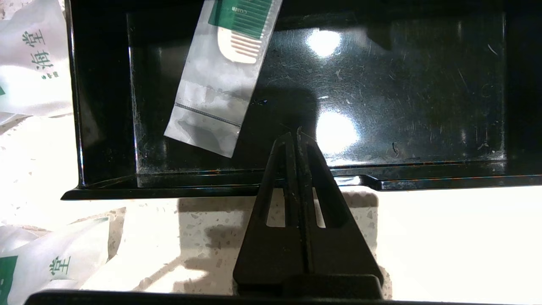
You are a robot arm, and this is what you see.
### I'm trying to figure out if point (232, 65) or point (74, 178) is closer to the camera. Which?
Point (232, 65)

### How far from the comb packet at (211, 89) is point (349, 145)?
3.2 inches

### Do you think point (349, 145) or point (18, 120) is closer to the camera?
Point (349, 145)

